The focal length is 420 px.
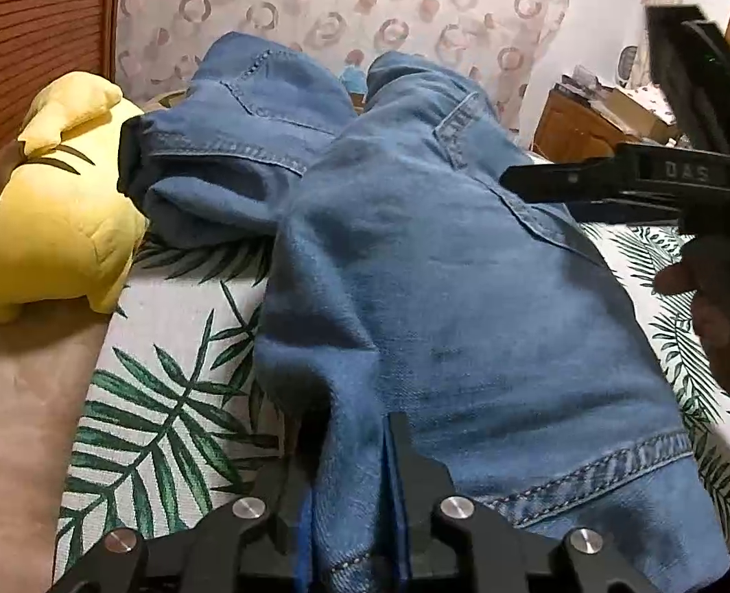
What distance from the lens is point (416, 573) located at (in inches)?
2.43

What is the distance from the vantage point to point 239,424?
14.3 centimetres

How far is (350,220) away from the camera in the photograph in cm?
13.3

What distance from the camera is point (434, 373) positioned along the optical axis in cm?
11.5

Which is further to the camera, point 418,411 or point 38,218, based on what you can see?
point 38,218

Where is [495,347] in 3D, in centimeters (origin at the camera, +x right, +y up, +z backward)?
(3.9, -1.5, -12.0)

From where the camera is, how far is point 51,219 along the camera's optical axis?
12.88 inches

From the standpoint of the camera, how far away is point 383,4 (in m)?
1.644

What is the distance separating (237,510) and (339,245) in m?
0.084

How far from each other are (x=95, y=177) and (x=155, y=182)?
304mm

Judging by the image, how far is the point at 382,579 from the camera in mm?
79

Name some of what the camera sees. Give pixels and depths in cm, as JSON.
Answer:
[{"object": "jeans", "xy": [451, 305], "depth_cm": 12.5}, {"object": "yellow plush toy", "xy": [54, 221], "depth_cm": 32.9}]

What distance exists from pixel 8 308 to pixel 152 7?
1749 millimetres

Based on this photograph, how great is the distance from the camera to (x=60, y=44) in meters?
0.585

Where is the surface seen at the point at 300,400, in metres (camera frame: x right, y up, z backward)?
(-0.017, -0.027, -0.108)

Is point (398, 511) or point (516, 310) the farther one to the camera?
point (516, 310)

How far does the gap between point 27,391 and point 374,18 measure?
198.8 centimetres

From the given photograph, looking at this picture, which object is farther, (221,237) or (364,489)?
(221,237)
